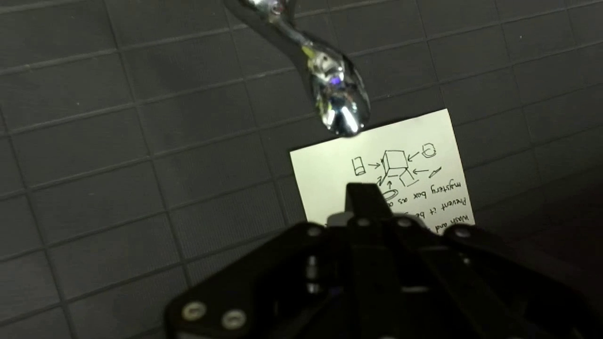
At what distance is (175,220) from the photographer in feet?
0.998

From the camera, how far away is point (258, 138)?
0.323 meters

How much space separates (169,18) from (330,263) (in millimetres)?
279

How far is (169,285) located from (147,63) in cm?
19.4

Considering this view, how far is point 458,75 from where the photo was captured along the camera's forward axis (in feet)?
1.235

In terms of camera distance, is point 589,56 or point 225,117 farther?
point 589,56

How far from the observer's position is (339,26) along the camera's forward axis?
345 millimetres

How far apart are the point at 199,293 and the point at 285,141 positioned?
248mm

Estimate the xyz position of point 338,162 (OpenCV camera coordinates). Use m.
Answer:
(0.035, -0.007, 0.340)

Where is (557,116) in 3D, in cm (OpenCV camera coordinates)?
(30.0, -6.3, 40.7)

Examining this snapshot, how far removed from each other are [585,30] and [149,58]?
0.494 metres

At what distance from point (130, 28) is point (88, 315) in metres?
0.245

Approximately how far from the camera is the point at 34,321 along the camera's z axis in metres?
0.278

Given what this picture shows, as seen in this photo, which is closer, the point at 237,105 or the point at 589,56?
the point at 237,105

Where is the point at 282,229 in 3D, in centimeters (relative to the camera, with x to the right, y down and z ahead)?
(-1.9, 5.7, 32.7)

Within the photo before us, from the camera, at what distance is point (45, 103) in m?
0.282

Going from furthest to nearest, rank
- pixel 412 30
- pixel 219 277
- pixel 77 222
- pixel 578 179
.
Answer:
pixel 578 179
pixel 412 30
pixel 77 222
pixel 219 277

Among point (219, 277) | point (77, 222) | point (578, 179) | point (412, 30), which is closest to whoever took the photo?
point (219, 277)

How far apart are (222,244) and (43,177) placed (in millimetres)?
154

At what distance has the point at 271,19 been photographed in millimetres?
197

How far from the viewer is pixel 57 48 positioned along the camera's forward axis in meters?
0.285

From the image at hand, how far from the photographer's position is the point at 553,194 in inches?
15.84

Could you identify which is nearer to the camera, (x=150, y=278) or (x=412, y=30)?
(x=150, y=278)
